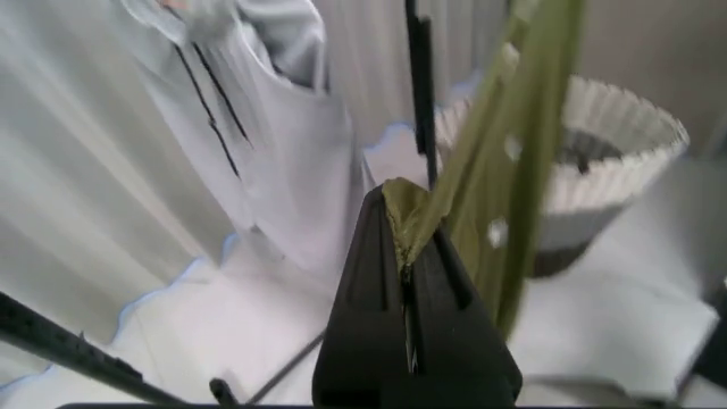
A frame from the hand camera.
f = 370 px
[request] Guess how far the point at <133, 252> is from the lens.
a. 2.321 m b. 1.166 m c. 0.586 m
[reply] b. 1.166 m
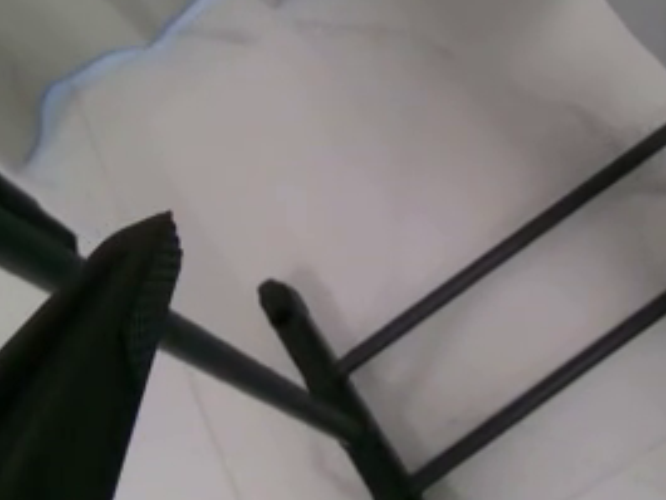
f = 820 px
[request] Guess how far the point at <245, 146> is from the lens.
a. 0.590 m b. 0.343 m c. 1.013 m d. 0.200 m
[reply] c. 1.013 m
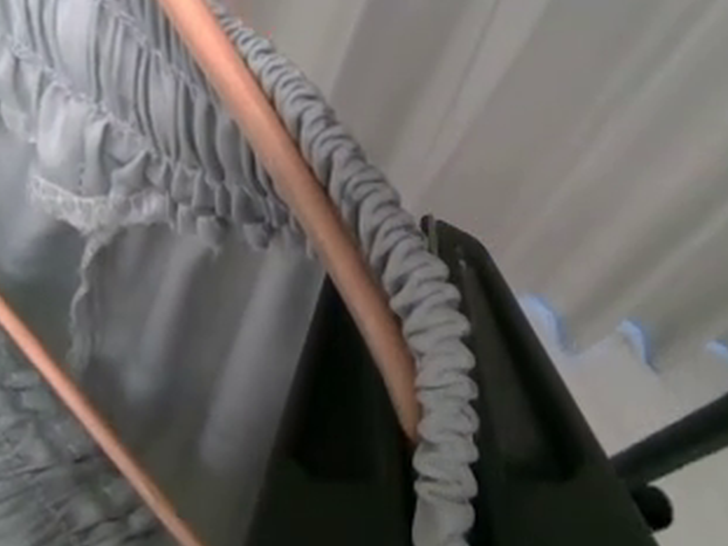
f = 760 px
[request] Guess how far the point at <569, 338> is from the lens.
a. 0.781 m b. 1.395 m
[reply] b. 1.395 m
